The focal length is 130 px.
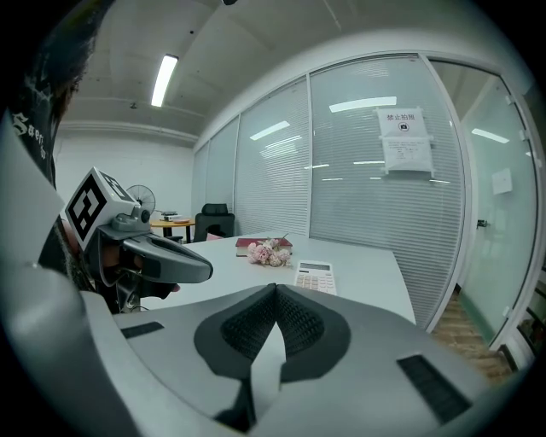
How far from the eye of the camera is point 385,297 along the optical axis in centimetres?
27.1

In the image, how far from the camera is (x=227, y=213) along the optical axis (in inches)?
65.50

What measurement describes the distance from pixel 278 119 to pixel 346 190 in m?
1.09

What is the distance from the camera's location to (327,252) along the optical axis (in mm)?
682

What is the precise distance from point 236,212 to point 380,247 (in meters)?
1.62

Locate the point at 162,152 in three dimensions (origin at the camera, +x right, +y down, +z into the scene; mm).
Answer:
(-3013, -1836, 2552)

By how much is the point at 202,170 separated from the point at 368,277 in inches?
128.23

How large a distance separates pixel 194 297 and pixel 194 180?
11.699 feet

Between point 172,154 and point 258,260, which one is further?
point 172,154

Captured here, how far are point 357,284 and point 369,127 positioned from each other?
40.74 inches

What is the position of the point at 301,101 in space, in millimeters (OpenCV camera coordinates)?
(264, -1198, 1014)

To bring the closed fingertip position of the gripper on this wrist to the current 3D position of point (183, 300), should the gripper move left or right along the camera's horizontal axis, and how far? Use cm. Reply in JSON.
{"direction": "left", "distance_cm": 22.9}

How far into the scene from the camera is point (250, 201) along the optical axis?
5.019 feet

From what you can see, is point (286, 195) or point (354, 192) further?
point (286, 195)

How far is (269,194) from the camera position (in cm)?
133.0

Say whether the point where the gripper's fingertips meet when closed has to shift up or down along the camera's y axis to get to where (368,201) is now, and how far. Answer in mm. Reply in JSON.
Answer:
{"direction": "up", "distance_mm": 184}

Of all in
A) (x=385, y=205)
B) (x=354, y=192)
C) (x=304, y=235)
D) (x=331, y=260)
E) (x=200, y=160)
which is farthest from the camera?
(x=200, y=160)

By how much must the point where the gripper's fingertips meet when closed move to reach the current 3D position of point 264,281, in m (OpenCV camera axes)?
(-0.027, 0.142, 0.289)

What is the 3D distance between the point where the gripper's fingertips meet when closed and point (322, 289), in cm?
28.9

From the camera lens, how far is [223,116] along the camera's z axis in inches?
76.67

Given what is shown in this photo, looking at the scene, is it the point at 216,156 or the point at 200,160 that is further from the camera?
the point at 200,160

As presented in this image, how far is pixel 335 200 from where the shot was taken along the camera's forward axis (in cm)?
91.4

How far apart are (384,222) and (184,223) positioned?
7.363ft

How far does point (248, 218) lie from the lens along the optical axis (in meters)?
1.56

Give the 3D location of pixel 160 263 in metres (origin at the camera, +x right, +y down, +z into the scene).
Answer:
(-0.108, 0.040, 0.095)

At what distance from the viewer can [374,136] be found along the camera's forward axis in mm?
683

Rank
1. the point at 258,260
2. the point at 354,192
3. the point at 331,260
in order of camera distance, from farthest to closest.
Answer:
the point at 354,192
the point at 331,260
the point at 258,260
